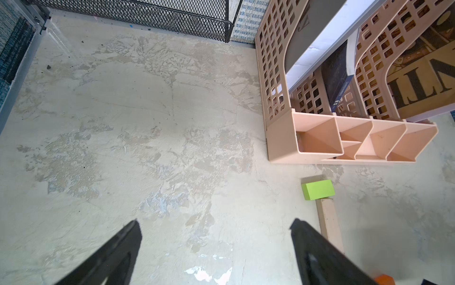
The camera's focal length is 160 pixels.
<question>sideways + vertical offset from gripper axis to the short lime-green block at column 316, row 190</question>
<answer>right: 18.6 centimetres; down: 13.6 centimetres</answer>
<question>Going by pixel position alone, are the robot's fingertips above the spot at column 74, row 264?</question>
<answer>yes</answer>
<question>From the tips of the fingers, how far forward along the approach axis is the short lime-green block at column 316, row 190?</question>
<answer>17.3 centimetres</answer>
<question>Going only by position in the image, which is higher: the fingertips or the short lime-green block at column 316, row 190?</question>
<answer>the short lime-green block at column 316, row 190</answer>
